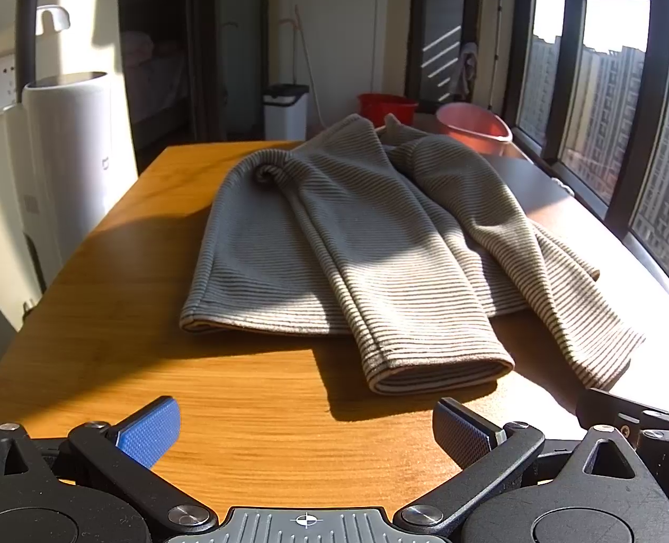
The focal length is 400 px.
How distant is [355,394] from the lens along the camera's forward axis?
0.198m

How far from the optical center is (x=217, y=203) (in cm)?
32.5

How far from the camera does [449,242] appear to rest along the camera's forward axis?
0.311m

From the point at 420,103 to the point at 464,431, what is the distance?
94.73 inches

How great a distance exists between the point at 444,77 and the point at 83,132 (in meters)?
2.232

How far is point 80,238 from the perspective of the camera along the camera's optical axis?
39.7 cm

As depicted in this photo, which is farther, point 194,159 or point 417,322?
point 194,159

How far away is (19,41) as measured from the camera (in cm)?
28.7

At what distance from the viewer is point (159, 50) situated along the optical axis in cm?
177.4

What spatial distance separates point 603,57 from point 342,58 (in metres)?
1.406

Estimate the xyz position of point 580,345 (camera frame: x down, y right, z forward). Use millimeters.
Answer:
(42, 157, 214)

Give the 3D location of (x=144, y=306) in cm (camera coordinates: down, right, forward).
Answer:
(2.2, -12.9, 24.9)

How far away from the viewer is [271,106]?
1791mm

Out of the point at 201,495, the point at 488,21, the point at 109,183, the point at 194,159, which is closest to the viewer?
the point at 201,495

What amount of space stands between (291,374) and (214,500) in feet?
0.265

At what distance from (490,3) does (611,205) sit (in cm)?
149.1

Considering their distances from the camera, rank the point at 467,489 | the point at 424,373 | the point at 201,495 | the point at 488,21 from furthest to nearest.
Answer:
the point at 488,21
the point at 424,373
the point at 201,495
the point at 467,489

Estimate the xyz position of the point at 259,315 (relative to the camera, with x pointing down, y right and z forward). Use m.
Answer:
(0.026, -0.044, 0.232)

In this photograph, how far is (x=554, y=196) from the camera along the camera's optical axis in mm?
465

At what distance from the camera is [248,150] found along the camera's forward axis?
20.42 inches

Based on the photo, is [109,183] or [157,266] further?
[109,183]

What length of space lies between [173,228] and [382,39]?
216.2 centimetres

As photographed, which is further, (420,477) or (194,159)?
(194,159)
